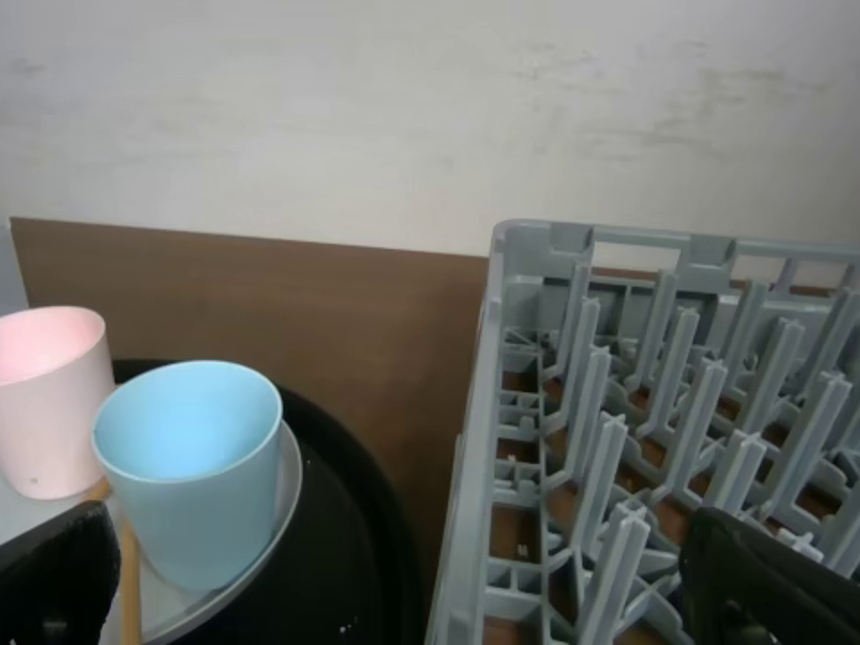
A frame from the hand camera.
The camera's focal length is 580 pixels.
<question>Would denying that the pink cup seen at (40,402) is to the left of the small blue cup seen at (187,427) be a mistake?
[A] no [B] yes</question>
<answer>[B] yes</answer>
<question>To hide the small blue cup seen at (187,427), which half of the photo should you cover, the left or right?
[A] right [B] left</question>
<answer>[B] left</answer>
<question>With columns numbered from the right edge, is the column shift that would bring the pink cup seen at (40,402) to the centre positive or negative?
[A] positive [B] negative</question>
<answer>[B] negative</answer>
